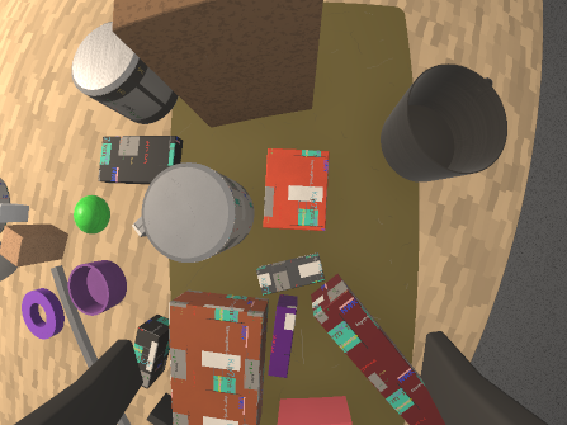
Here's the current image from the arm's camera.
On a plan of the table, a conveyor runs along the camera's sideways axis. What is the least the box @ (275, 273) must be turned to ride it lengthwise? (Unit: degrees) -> 14°
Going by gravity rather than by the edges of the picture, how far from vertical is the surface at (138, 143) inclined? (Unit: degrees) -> 90°
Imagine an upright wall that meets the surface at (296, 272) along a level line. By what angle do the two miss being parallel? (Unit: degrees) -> 90°
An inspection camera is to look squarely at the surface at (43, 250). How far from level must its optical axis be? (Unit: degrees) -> 0°
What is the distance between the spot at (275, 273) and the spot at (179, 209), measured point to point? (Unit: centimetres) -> 12.1 cm
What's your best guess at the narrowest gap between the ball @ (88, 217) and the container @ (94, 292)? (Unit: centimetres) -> 3.1 cm
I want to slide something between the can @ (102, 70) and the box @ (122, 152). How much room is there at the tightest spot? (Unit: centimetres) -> 1.7 cm
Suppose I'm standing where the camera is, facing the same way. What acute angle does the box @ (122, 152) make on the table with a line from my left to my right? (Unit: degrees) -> 4°
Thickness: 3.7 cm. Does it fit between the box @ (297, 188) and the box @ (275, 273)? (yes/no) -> No
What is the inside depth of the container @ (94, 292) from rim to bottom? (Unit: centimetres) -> 3.4 cm
